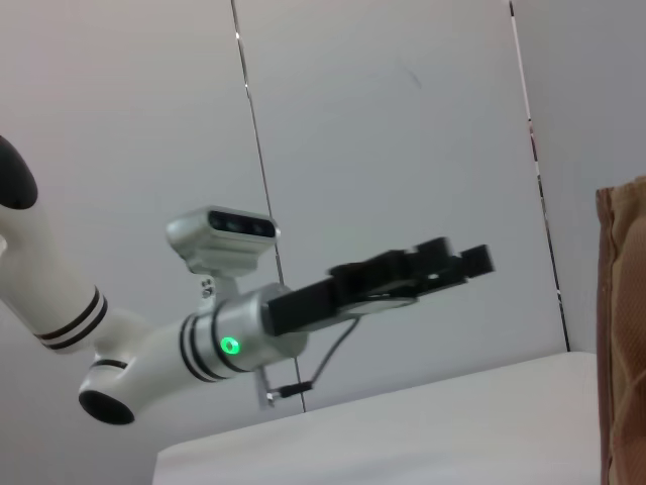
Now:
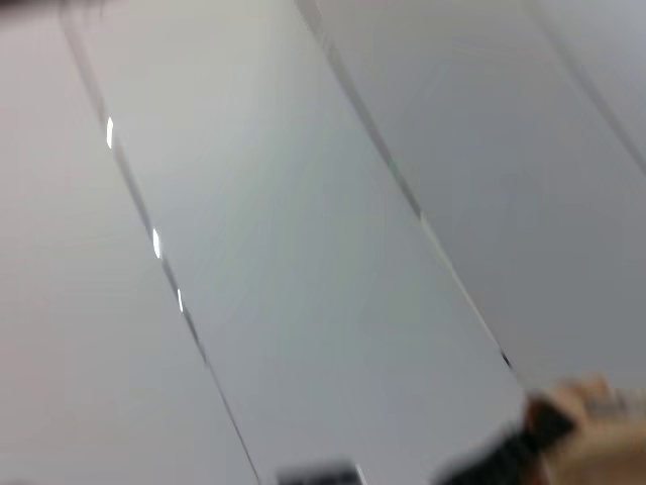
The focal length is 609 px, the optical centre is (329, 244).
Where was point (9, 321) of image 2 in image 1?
out of view
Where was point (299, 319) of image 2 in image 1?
[343, 73]
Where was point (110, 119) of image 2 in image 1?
out of view
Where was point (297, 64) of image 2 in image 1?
out of view
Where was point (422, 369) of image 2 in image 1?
[449, 157]
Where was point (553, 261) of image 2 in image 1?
[627, 76]
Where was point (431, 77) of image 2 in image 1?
out of view
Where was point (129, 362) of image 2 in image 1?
[166, 65]
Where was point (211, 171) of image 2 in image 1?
out of view
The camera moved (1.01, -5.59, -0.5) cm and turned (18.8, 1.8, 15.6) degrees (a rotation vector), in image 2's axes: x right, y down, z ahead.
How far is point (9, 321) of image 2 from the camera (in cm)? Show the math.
Match in image 1: out of view, so can't triangulate
Depth by eye ~ 83.3 cm
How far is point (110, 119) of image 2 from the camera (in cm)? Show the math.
Match in image 1: out of view, so can't triangulate
Depth by eye ~ 97.1 cm
